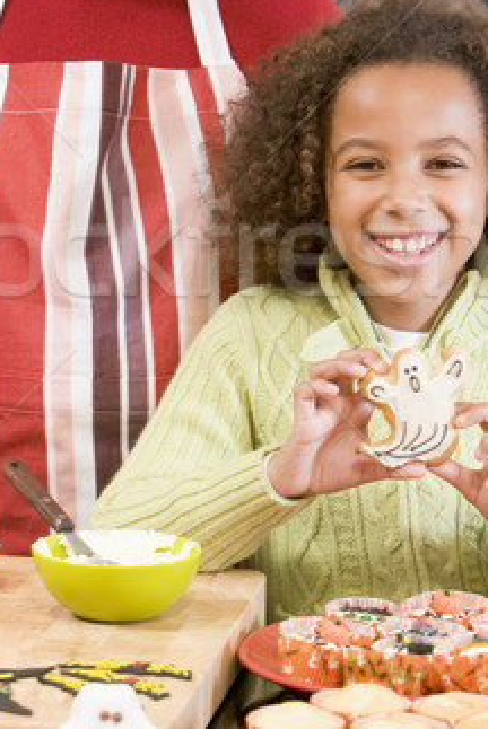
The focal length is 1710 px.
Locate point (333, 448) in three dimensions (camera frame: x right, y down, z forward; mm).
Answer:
(65, 61, 1262)

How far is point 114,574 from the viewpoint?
112 cm

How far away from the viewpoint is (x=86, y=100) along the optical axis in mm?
1596

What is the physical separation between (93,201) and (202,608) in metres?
0.53

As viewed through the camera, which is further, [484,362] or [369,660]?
[484,362]

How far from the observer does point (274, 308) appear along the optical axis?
148cm

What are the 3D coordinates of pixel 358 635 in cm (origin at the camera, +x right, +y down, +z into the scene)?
(7, 16, 105)

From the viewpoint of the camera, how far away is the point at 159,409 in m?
1.44

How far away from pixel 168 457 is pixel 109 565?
0.87 ft

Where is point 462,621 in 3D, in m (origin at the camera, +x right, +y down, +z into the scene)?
(0.14, 0.16, 1.10)

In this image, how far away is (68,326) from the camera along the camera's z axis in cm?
161

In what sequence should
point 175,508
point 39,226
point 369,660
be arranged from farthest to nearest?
1. point 39,226
2. point 175,508
3. point 369,660

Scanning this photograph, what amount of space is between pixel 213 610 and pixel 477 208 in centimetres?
44

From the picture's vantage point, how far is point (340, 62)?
1501 mm

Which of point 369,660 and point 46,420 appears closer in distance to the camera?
point 369,660

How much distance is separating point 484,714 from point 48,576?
35cm

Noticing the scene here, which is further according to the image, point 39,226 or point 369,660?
point 39,226

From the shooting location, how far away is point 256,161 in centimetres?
151

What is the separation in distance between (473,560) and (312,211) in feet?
1.15

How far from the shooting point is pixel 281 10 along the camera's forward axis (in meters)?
1.68

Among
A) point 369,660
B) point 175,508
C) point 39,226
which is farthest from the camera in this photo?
point 39,226

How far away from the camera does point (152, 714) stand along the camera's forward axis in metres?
0.97

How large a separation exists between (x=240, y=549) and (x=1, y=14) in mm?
624
